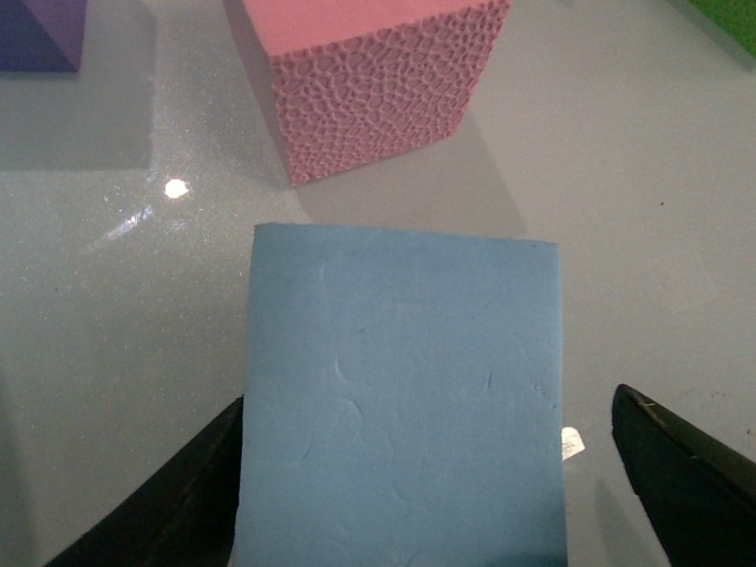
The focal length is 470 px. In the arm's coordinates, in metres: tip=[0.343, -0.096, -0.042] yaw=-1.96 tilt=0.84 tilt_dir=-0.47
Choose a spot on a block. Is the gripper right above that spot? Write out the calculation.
Block: pixel (403, 401)
Going straight down, the gripper lands at: (418, 389)
Gap right in the image ≈ -0.007 m
Gap up in the image ≈ -0.004 m
Image right, in the arm's axes = (cos(yaw), sin(yaw)) = (cos(-1.96), sin(-1.96)) = (-0.379, -0.925)
Image up, in the arm's axes = (-sin(yaw), cos(yaw)) = (0.925, -0.379)
Move = gap right * image right + gap up * image up = -0.007 * (-0.379, -0.925) + (-0.004) * (0.925, -0.379) = (-0.001, 0.008) m
New position = tip + move = (0.343, -0.096) + (-0.001, 0.008) = (0.342, -0.088) m
Length of the move = sqrt((-0.001)^2 + 0.008^2) = 0.008 m
Lined up (within 0.02 m)? 0.008 < 0.02, so yes
